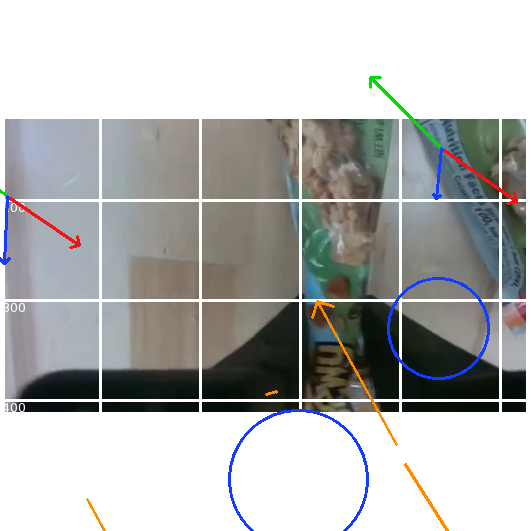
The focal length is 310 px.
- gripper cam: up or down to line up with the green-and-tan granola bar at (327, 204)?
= up
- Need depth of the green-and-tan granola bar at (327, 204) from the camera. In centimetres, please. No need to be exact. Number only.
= 8
